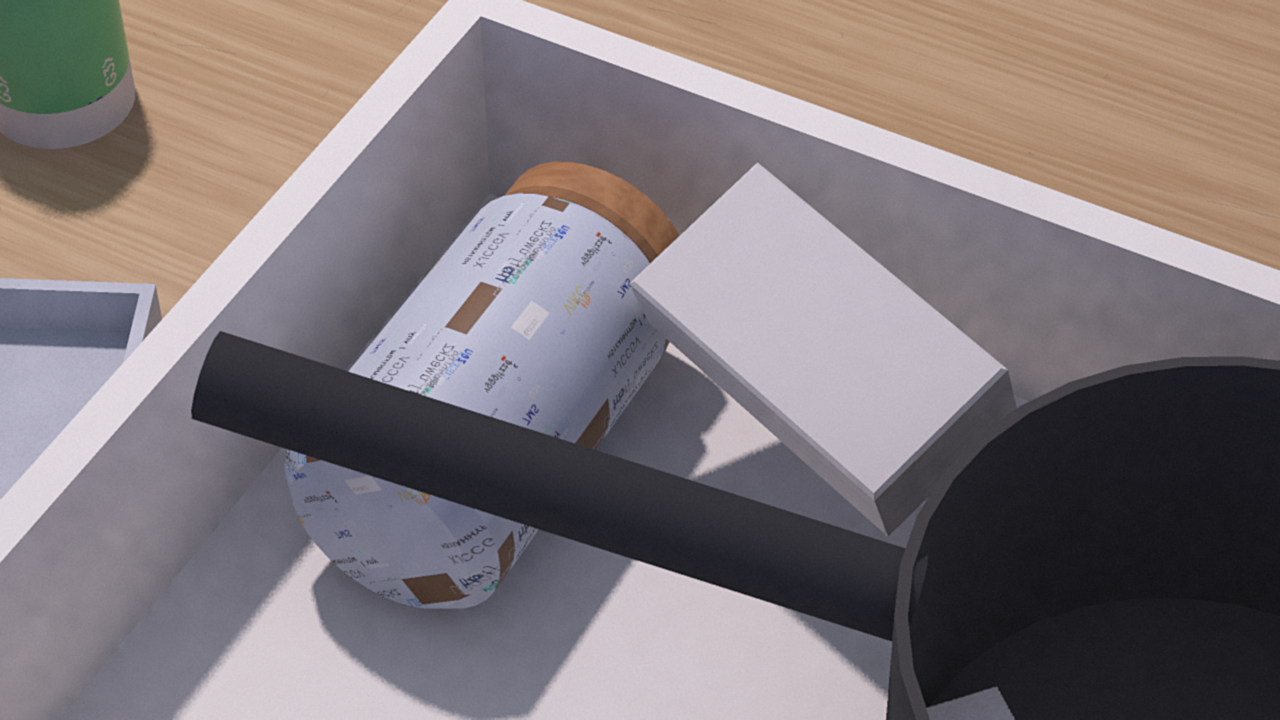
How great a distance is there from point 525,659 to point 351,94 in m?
0.234

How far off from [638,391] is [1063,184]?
16.1 centimetres

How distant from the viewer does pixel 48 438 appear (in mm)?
750

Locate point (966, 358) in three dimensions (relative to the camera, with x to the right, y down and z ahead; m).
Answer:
(0.083, 0.000, 0.668)

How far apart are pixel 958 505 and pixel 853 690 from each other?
0.084 m

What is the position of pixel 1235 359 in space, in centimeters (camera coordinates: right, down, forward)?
(14.6, 0.0, 64.4)

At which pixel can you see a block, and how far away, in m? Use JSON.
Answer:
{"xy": [824, 347], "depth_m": 0.678}

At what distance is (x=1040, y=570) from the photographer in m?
0.686

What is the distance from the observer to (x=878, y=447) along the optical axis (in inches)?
26.08

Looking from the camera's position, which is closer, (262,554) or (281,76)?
(262,554)

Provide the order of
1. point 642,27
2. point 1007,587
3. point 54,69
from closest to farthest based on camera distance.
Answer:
point 1007,587, point 54,69, point 642,27

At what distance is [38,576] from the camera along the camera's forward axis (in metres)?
0.649

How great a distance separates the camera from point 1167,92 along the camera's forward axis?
0.855 m

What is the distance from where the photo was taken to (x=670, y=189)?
30.51 inches

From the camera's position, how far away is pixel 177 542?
71.0 cm

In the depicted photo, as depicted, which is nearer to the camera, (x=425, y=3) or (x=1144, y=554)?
(x=1144, y=554)

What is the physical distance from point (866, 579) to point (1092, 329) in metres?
0.160

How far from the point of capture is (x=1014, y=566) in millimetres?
677
